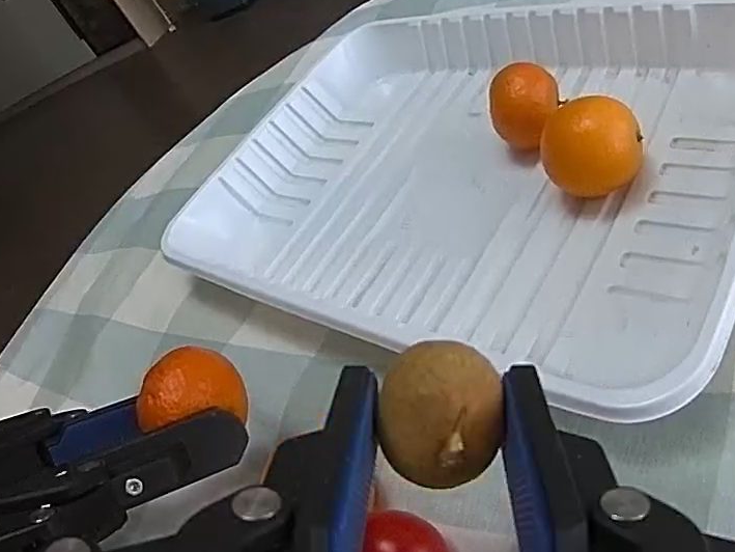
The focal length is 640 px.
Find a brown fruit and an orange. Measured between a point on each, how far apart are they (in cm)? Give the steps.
Brown fruit: pixel (442, 391), depth ≈ 10.9 cm
Orange: pixel (591, 138), depth ≈ 22.5 cm
Gap across the image ≈ 8.2 cm
Depth gap = 22.5 - 10.9 = 11.6 cm
Straight-line distance = sqrt(gap across the image^2 + depth gap^2) = sqrt(8.2^2 + 11.6^2) = 14.2 cm
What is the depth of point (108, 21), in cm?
292.5
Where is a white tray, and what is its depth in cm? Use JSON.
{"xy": [372, 209], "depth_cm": 30.5}
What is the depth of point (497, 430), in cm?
11.1
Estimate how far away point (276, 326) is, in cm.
27.6
